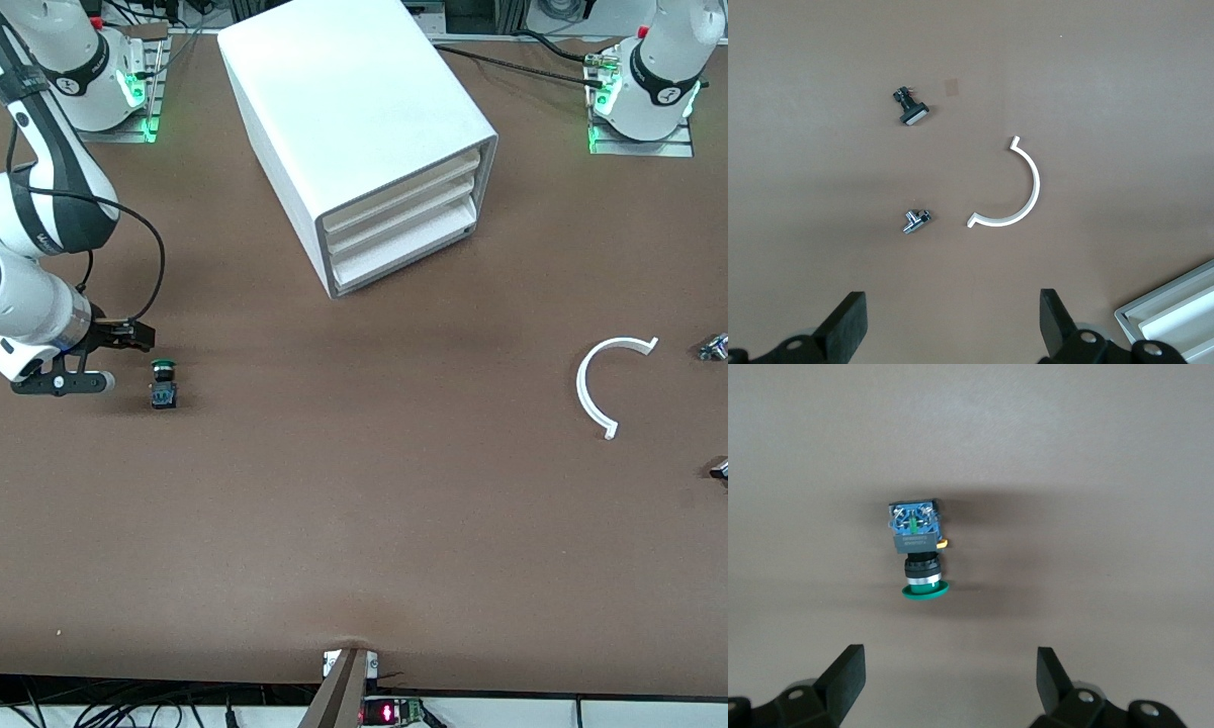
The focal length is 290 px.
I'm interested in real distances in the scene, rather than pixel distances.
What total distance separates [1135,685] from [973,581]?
7.60 inches

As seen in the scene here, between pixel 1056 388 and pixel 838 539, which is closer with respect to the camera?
pixel 1056 388

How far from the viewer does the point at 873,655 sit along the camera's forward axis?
0.29m

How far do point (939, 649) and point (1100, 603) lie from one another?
15.6 cm

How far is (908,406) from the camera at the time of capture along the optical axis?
0.22 meters

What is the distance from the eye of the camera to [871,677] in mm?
296

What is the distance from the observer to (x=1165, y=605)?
0.856 ft

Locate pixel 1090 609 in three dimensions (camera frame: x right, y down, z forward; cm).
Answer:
(10.6, 5.6, 26.5)

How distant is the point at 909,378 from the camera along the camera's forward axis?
8.59 inches

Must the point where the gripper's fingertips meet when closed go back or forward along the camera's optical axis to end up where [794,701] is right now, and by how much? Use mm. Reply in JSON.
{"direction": "back", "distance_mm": 62}

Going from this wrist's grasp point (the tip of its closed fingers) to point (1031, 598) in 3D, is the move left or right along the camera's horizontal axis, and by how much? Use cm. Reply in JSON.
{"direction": "right", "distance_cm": 6.4}

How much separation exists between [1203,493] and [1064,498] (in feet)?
0.36

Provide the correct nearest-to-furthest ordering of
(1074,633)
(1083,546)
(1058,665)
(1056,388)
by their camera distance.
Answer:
(1058,665), (1056,388), (1083,546), (1074,633)

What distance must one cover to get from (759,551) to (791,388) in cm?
14.3

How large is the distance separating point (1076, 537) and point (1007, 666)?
5.59 inches

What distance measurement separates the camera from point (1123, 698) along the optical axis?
0.29 metres

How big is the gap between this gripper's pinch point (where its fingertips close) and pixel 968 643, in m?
0.12

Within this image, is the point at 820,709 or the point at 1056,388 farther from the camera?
the point at 1056,388

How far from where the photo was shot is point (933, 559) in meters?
0.24

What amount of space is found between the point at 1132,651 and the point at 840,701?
0.26 m

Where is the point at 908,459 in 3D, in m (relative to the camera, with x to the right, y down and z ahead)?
(-0.052, -0.070, 0.235)

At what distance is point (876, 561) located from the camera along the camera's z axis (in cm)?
26.1

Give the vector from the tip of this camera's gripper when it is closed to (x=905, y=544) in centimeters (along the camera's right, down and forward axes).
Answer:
(-4.1, -6.2, 6.2)

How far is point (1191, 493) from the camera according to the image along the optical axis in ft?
0.76

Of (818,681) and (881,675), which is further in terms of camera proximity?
(881,675)

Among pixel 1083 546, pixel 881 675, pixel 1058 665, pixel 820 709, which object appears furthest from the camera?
pixel 881 675

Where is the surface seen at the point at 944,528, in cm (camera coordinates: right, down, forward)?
(-2.4, -1.6, 25.0)
